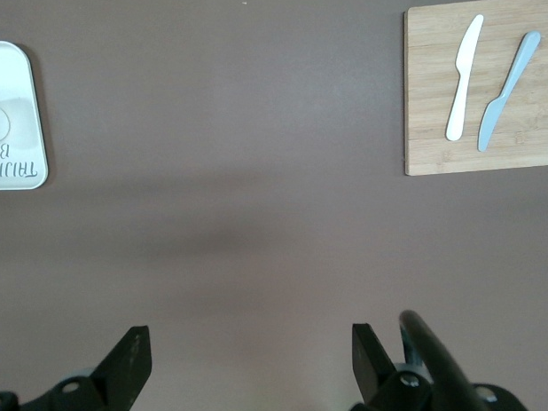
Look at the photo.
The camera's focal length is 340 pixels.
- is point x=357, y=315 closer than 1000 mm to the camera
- Yes.
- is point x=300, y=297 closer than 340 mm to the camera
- No.
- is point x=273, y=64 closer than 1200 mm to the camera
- Yes.
